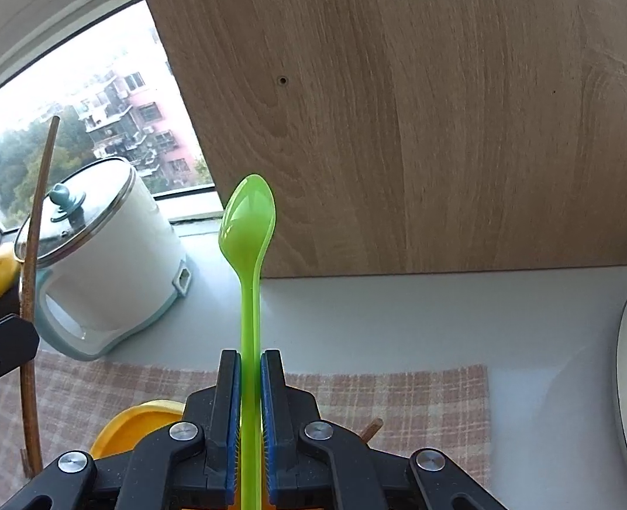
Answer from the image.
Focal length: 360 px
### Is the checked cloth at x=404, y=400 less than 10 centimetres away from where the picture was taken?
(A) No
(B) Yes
(A)

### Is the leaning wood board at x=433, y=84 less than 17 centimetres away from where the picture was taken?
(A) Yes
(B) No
(B)

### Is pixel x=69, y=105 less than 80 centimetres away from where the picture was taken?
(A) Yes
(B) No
(A)

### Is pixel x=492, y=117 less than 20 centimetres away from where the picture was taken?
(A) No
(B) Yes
(A)

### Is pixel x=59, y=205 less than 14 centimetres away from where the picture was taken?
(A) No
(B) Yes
(A)

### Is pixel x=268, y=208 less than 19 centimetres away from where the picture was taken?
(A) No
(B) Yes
(B)

